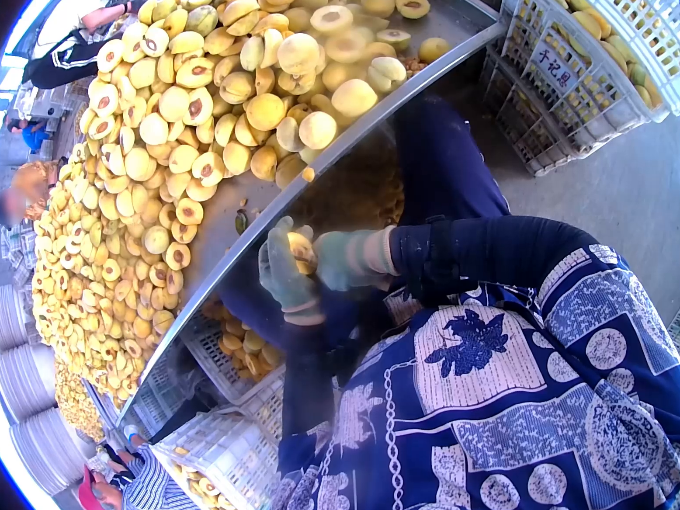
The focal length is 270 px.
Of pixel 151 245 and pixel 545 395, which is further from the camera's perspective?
pixel 151 245

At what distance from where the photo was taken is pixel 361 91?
1.089 feet

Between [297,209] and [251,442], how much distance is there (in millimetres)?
726

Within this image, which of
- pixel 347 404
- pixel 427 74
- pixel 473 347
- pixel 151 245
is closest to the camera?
pixel 473 347

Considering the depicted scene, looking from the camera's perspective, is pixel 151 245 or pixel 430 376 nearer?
pixel 430 376

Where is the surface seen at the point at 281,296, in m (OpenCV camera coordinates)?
(-0.077, 0.054, 0.344)

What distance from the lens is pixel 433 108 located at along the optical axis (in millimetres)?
357

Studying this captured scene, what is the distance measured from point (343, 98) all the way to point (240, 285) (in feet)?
1.195

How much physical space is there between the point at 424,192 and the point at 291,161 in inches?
8.60

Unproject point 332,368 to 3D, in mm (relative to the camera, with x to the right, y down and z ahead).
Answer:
(-13, 162, 358)

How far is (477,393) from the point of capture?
0.160 m

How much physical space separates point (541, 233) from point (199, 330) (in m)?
0.984

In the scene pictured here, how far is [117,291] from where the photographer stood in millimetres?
525

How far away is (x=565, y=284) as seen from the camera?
0.505 feet

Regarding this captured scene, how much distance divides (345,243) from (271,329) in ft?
0.822

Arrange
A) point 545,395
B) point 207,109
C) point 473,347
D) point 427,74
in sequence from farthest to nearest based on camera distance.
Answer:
point 207,109 → point 427,74 → point 473,347 → point 545,395

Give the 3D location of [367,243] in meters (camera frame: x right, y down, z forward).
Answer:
(0.030, -0.013, 0.292)

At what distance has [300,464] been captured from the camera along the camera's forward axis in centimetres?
23.0

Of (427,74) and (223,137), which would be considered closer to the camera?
(427,74)

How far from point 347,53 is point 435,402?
457 mm

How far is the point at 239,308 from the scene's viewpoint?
481mm

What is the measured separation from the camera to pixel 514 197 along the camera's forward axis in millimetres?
677

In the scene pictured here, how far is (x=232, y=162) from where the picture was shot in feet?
1.392
